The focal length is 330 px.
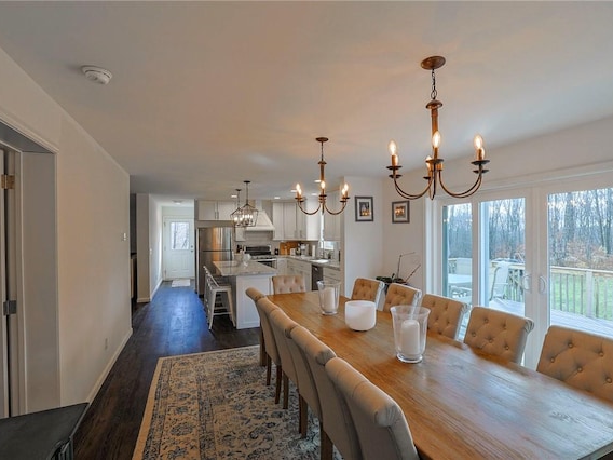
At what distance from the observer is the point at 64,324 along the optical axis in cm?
228

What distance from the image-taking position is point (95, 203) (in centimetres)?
314

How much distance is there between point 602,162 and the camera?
2.53 m

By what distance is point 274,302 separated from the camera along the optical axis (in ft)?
10.9

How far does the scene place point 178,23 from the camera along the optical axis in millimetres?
1361

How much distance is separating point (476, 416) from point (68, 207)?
2.78m

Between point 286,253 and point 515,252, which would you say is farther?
point 286,253

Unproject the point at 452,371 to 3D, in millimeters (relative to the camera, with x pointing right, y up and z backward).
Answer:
(743, -719, -1622)

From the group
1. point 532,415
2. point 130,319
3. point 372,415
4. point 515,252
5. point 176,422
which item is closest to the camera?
point 372,415

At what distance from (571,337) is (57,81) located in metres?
3.10

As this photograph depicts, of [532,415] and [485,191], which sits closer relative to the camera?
[532,415]

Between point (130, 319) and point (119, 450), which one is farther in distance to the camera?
point (130, 319)

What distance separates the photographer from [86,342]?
2812 mm

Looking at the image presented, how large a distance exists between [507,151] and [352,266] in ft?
8.65

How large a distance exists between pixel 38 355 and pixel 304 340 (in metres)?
1.77

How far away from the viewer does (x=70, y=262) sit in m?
2.44

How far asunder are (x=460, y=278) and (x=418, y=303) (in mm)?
1652

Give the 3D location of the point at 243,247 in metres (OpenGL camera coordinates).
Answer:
(-1.59, -0.45, -8.32)

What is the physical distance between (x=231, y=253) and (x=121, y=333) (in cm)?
383

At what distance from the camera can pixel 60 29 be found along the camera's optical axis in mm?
1409

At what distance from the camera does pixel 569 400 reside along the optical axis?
1320mm

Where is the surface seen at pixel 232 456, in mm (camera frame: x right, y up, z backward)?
(-473, -1455, -2113)

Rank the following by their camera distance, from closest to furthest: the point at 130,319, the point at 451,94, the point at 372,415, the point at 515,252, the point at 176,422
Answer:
1. the point at 372,415
2. the point at 451,94
3. the point at 176,422
4. the point at 515,252
5. the point at 130,319
